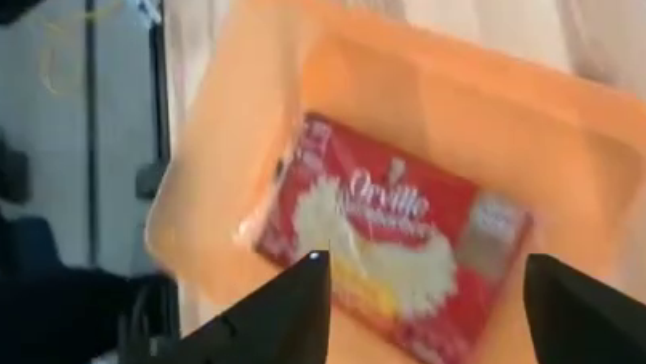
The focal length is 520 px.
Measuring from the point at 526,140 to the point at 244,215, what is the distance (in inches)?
8.22

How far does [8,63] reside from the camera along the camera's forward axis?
2441mm

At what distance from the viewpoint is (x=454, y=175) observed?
0.282 metres

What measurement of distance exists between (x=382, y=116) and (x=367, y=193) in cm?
5.4

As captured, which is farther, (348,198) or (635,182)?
(348,198)

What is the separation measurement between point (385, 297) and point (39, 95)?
2.310 meters

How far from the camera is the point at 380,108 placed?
33.5 cm

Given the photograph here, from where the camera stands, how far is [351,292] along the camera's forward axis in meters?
0.315

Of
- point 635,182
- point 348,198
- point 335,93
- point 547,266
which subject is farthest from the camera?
point 335,93

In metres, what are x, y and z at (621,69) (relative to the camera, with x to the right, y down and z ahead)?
(0.151, -0.057, 0.250)

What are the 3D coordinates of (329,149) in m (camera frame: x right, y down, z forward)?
(0.005, -0.020, 0.337)

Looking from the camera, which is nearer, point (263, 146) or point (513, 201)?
point (513, 201)

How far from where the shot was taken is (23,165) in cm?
226.3

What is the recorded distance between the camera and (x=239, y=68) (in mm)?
348

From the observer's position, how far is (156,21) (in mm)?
499

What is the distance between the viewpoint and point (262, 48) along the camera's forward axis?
1.161ft

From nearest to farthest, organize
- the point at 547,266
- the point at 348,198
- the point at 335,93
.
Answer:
the point at 547,266 → the point at 348,198 → the point at 335,93

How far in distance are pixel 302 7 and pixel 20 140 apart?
7.669 ft

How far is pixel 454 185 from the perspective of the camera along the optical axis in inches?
11.04

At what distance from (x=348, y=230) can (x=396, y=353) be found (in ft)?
0.258

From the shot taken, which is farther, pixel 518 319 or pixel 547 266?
pixel 518 319

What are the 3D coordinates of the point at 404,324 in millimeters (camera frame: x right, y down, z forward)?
(46, 80, 291)
